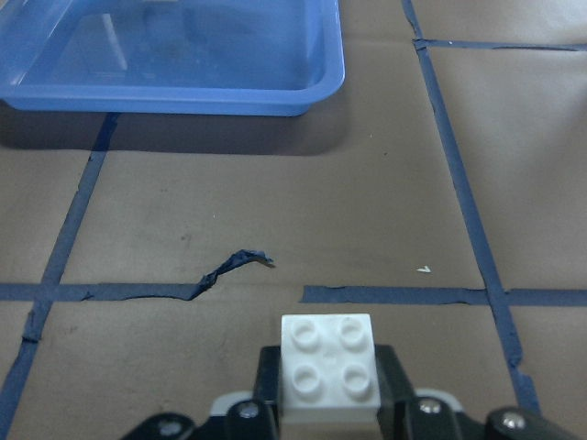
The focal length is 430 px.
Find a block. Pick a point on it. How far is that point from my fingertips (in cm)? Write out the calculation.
Where the fingertips would meet: pixel (326, 373), depth ≈ 16.0 cm
Block: pixel (328, 370), depth ≈ 14.0 cm
Ahead = object depth - fingertip depth = 14.0 - 16.0 = -2.0 cm
Right of the fingertips ≈ -0.1 cm
Down from the fingertips ≈ -0.8 cm
Straight-line distance = √(ahead² + right² + down²) = √((-2.0)² + (-0.1)² + (-0.8)²) = 2.2 cm
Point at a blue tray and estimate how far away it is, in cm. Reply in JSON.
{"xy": [213, 57], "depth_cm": 34.8}
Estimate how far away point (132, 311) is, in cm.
22.0
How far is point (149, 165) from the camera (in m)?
0.278
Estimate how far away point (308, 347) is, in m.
0.144
